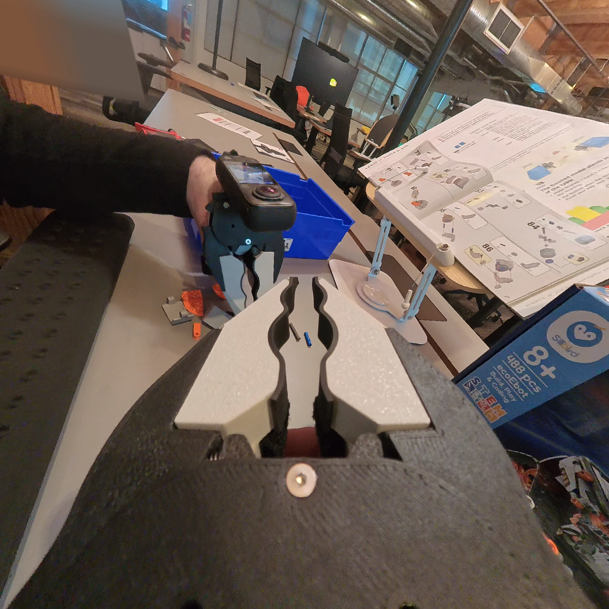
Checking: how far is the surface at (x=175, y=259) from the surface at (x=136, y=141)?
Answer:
0.16 m
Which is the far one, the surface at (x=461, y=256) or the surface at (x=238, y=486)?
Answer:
The surface at (x=461, y=256)
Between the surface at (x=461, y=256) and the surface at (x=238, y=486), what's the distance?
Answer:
0.37 m
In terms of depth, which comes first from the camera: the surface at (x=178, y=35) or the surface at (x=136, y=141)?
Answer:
The surface at (x=136, y=141)
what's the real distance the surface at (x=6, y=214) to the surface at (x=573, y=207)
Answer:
1.01 m
